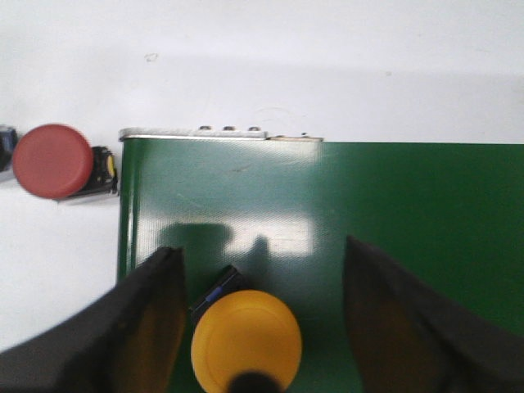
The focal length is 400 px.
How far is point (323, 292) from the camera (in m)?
0.22
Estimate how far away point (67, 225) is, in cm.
27.0
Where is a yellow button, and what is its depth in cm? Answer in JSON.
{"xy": [248, 332], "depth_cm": 15.6}
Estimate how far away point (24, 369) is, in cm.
6.1
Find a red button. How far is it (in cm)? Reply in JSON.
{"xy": [53, 155], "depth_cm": 20.4}
